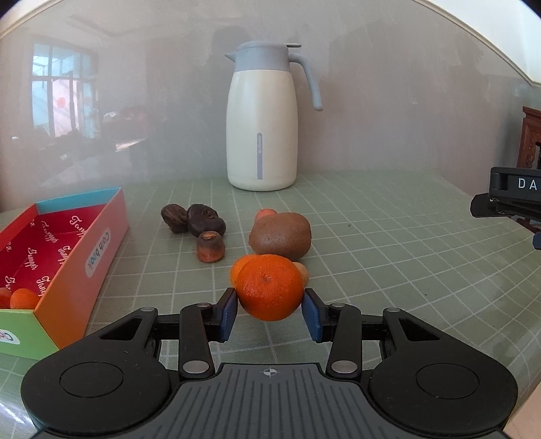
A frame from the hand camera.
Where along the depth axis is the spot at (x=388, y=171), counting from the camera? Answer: 58.6 cm
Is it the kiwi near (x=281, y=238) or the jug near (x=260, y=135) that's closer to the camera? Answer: The kiwi
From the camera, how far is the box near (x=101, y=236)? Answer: 21.7 cm
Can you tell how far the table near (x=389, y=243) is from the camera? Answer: 28.5 cm
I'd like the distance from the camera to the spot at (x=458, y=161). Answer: 62.8 cm
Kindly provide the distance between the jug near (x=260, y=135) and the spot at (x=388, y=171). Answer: 37.7 cm
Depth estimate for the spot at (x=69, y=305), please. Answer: 13.9 cm
